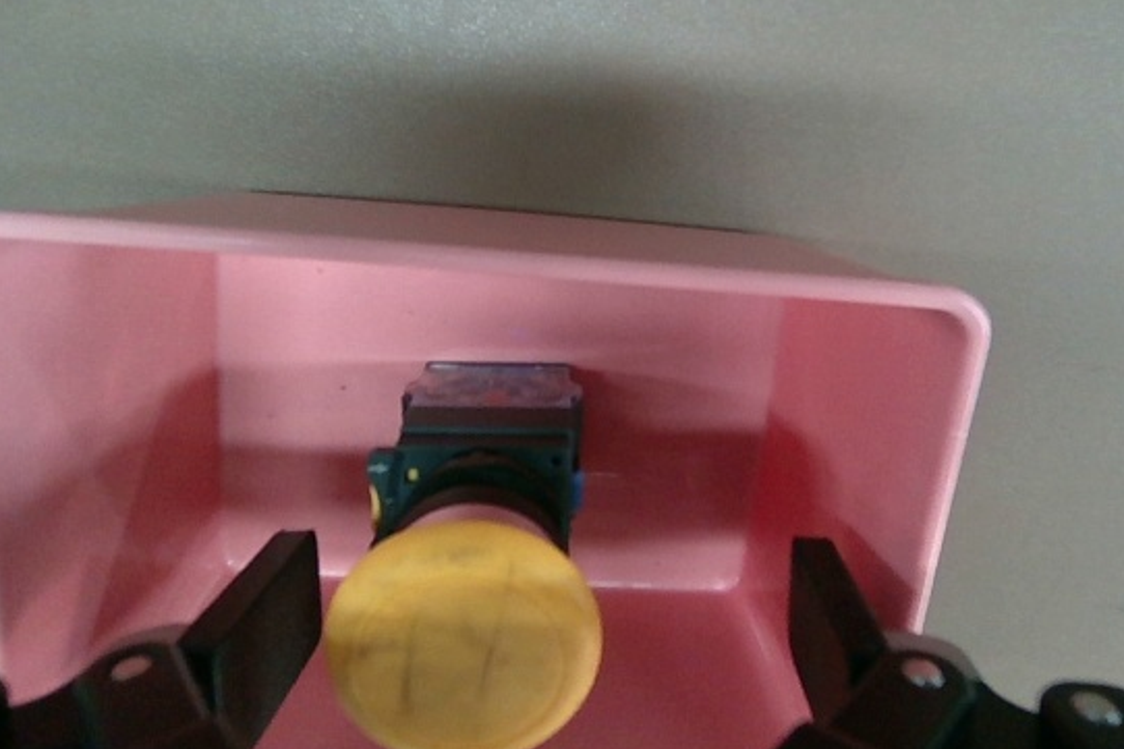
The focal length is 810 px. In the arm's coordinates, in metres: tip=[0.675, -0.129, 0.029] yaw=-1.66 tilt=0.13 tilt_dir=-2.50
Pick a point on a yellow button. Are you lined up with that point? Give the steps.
Yellow button: pixel (465, 635)
Where the gripper would land: (562, 556)
Offset right in the picture ≈ -0.014 m
Offset up in the picture ≈ 0.021 m (as if seen from straight overhead; perspective puts the point's pixel below the landing spot)
Picture right, in the arm's axes = (cos(yaw), sin(yaw)) = (cos(-1.66), sin(-1.66)) = (-0.089, -0.996)
Picture up, in the arm's axes = (-sin(yaw), cos(yaw)) = (0.996, -0.089)
Move = offset right × picture right + offset up × picture up = -0.014 × (-0.089, -0.996) + 0.021 × (0.996, -0.089) = (0.022, 0.012) m
New position = tip + move = (0.675, -0.129) + (0.022, 0.012) = (0.697, -0.117) m
Distance to move = √(0.022² + 0.012²) = 0.025 m
Lined up (within 0.02 m)? 0.025 ≥ 0.02, so no
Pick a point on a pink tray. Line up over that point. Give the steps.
Pink tray: pixel (857, 386)
Where the gripper would land: (562, 556)
Offset right in the picture ≈ 0.058 m
Offset up in the picture ≈ 0.037 m
Picture right, in the arm's axes = (cos(yaw), sin(yaw)) = (cos(-1.66), sin(-1.66)) = (-0.089, -0.996)
Picture up, in the arm's axes = (-sin(yaw), cos(yaw)) = (0.996, -0.089)
Move = offset right × picture right + offset up × picture up = 0.058 × (-0.089, -0.996) + 0.037 × (0.996, -0.089) = (0.032, -0.061) m
New position = tip + move = (0.675, -0.129) + (0.032, -0.061) = (0.707, -0.190) m
Distance to move = √(0.032² + (-0.061)²) = 0.069 m
Lined up to begin with (within 0.02 m)? 0.069 ≥ 0.02, so no
